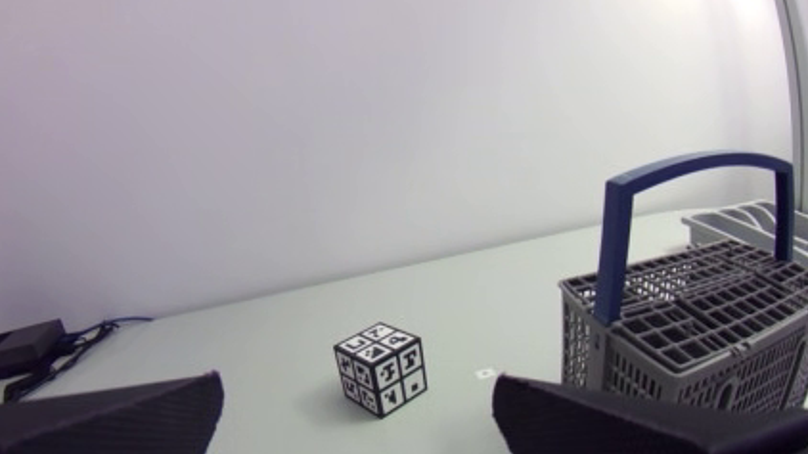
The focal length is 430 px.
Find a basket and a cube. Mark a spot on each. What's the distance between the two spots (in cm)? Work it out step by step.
Basket: at (703, 338), depth: about 19.1 cm
Cube: at (383, 370), depth: about 37.9 cm
Gap in the image plane: about 18.3 cm
Depth gap = 37.9 - 19.1 = 18.8 cm
Total distance = sqrt(gap in the image plane^2 + depth gap^2) = sqrt(18.3^2 + 18.8^2) = 26.2 cm
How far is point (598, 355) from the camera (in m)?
0.25
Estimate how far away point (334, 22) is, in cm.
64.2
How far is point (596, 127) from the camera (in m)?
0.75
